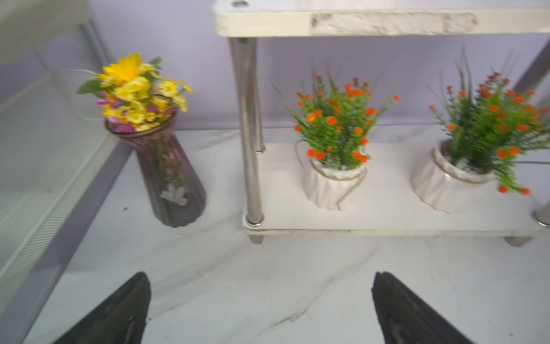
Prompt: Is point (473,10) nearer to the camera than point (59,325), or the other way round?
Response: point (473,10)

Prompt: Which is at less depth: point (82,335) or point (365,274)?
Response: point (82,335)

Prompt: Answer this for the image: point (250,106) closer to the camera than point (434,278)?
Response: yes

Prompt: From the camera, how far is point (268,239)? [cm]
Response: 41.9

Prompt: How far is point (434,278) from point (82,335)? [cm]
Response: 46.1

